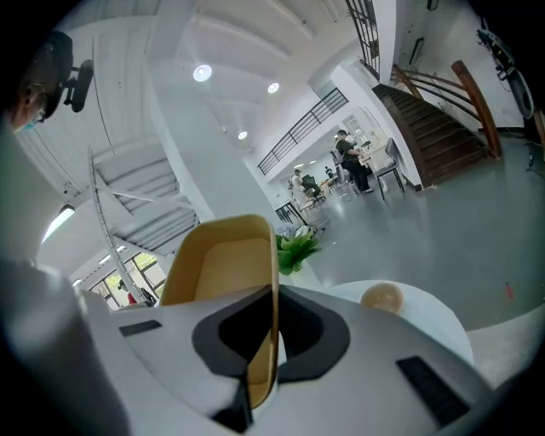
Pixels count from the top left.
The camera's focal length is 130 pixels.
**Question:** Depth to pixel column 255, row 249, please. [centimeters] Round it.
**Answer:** 15 centimeters

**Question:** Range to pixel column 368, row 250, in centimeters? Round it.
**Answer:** 119 centimeters

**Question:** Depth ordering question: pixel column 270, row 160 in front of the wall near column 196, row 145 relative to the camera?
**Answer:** No

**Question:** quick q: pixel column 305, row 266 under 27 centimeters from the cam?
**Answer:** No

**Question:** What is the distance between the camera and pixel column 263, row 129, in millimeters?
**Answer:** 5193 millimeters

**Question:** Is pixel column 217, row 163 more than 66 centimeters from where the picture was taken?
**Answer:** No

